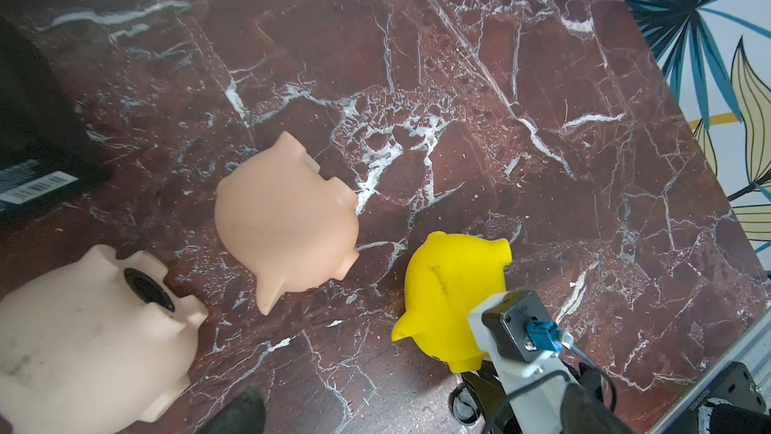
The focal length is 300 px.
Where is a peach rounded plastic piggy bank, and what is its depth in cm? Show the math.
Location: (285, 228)
Endpoints: (229, 252), (348, 186)
Apparent span = sqrt((348 - 229)^2 + (252 - 186)^2) = 136 px
True span ≈ 10.1 cm
Distance from the camera = focal length * true span / apparent span = 300 * 10.1 / 136 = 22.3 cm
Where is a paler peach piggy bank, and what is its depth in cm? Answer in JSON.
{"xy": [85, 332], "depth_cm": 18.2}
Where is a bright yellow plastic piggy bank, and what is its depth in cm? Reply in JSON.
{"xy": [447, 294], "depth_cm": 25.6}
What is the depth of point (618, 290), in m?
0.41
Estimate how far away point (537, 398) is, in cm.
19.3
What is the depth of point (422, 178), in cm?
36.3
